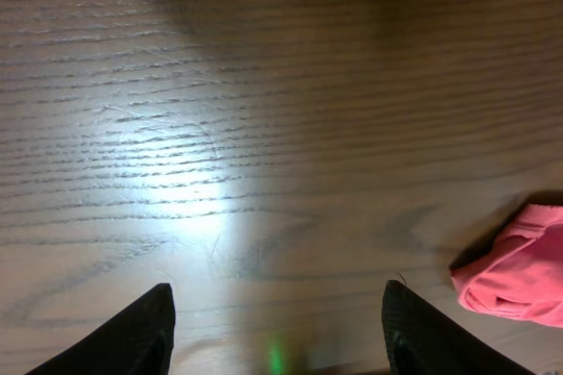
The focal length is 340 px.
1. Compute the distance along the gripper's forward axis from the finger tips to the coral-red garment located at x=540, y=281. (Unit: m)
0.107 m
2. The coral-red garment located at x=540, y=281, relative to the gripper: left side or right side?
right
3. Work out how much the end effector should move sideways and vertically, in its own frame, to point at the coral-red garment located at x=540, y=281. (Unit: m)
0.177 m to the right, then 0.081 m down
